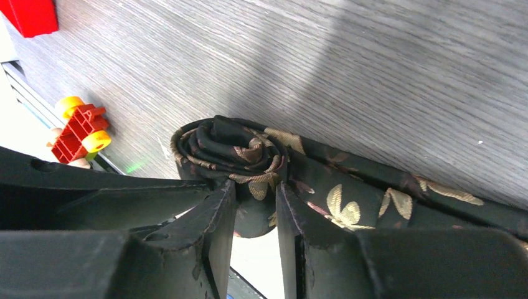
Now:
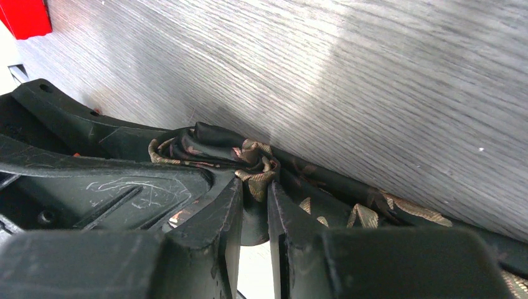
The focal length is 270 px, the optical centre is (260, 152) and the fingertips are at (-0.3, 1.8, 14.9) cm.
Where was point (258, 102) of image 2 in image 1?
[273, 98]
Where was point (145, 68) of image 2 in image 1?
[161, 68]
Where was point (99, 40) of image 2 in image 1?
[112, 39]
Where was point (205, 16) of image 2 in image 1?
[228, 21]
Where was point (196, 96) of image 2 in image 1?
[214, 95]
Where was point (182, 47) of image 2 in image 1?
[204, 49]
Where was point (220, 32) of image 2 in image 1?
[242, 37]
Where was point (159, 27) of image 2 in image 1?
[180, 30]
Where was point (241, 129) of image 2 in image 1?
[263, 121]
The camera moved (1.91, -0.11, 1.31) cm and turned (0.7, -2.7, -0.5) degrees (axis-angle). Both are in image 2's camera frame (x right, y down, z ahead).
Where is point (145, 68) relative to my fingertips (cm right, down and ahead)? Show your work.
Same point in image 1: (161, 68)
Lens distortion: small
With the camera's turn undone = (161, 68) rotated by (-0.7, 2.7, 0.5) degrees = (176, 72)
Shift in x = 176 - 145 = 31 px
Pixels from centre = 176 - 260 = -84 px
Depth = (focal length · move right - pixels from centre · move ahead) / shift = (270 · 1.91 - (-84) · 1.31) / 31 = (515.7 - (-110.04)) / 31 = 625.74 / 31 = 20.2 cm
Right of the camera = (x - centre x) · depth / focal length = (145 - 260) · 20.2 / 270 = -8.6 cm
Down from the camera = (y - centre y) · depth / focal length = (68 - 152) · 20.2 / 270 = -6.3 cm
From the fingertips = (right, down, depth) - fingertips = (-8.6, -6.3, 20.2) - (-0.3, 1.8, 14.9) = (-8.3, -8.1, 5.3) cm
Between the fingers? no
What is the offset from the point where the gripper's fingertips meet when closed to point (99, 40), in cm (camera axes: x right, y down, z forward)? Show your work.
Same point in image 1: (112, 39)
Lens distortion: small
With the camera's turn undone = (112, 39) rotated by (-0.7, 2.7, 0.5) degrees = (130, 44)
Shift in x = 130 - 99 = 31 px
Pixels from centre = 130 - 260 = -130 px
Depth = (focal length · move right - pixels from centre · move ahead) / shift = (270 · 1.91 - (-130) · 1.31) / 31 = (515.7 - (-170.3)) / 31 = 686 / 31 = 22.1 cm
Right of the camera ≈ -13.4 cm
Down from the camera ≈ -9.3 cm
From the fingertips = (right, down, depth) - fingertips = (-13.4, -9.3, 22.1) - (-0.3, 1.8, 14.9) = (-13.1, -11.1, 7.2) cm
Between the fingers? no
